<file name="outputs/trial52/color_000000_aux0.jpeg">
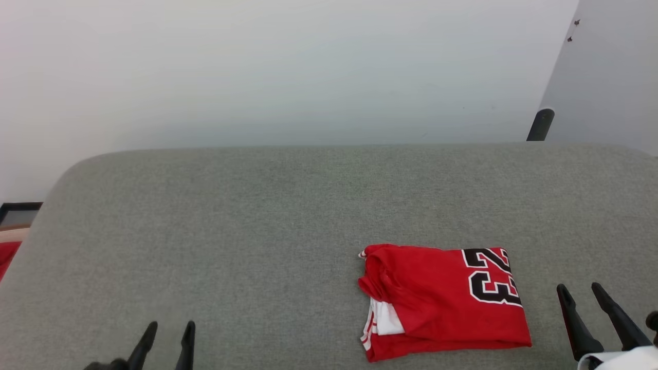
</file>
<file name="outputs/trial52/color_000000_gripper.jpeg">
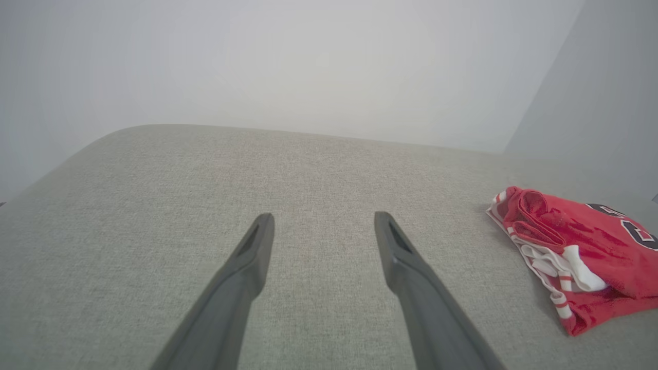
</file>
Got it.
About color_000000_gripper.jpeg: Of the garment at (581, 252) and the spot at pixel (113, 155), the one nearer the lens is the garment at (581, 252).
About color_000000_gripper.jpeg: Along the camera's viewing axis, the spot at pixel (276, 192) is 0.300 meters out.
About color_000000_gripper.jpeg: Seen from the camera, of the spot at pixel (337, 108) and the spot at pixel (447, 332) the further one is the spot at pixel (337, 108).
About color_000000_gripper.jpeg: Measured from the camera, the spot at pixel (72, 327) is 0.163 meters away.
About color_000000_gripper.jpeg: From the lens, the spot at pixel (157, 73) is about 0.589 meters away.
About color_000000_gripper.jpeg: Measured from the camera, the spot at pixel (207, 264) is 0.213 meters away.
